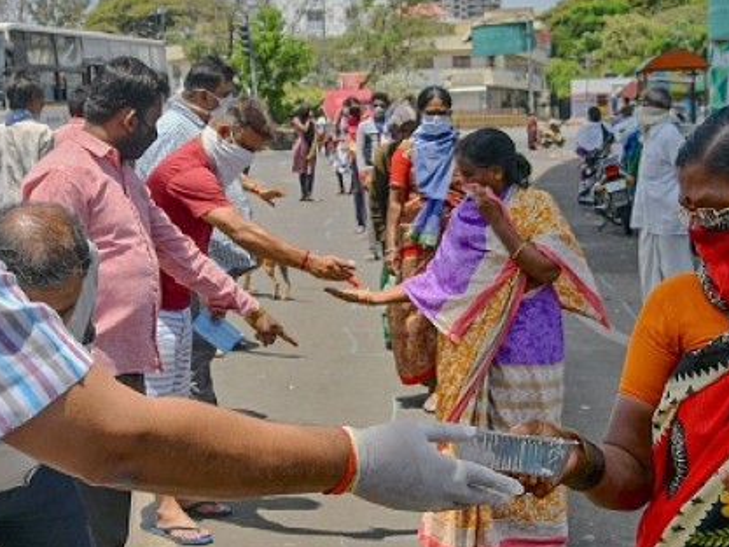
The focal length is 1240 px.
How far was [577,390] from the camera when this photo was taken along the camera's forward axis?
7665 mm

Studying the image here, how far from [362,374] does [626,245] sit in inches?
286

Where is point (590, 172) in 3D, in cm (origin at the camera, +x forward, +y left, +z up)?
(1852, -331, 149)

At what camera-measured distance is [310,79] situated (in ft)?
218

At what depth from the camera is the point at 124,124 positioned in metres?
4.28

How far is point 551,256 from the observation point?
488 cm

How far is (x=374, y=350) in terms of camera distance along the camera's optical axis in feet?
29.8

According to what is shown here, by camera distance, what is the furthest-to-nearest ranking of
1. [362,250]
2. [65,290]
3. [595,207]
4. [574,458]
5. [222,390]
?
[595,207], [362,250], [222,390], [65,290], [574,458]

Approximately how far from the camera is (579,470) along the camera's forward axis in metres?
2.46

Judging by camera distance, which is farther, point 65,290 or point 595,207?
point 595,207

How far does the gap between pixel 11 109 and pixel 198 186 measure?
4.17 meters

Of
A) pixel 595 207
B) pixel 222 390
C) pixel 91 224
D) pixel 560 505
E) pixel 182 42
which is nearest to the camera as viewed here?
pixel 91 224

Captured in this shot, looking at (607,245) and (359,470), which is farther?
(607,245)

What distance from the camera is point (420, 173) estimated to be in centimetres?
728

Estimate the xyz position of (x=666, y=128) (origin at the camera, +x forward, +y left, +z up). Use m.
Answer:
(9.71, -2.32, 1.12)

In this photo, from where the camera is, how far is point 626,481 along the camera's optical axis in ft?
8.34

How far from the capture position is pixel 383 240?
8.13 meters

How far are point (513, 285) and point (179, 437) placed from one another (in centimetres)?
342

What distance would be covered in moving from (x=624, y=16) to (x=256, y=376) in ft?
252

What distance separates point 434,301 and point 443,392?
392 mm

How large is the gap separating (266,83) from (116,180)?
142ft

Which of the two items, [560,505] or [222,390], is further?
[222,390]

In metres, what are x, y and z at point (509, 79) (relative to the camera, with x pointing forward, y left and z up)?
(76.35, -8.82, 11.83)
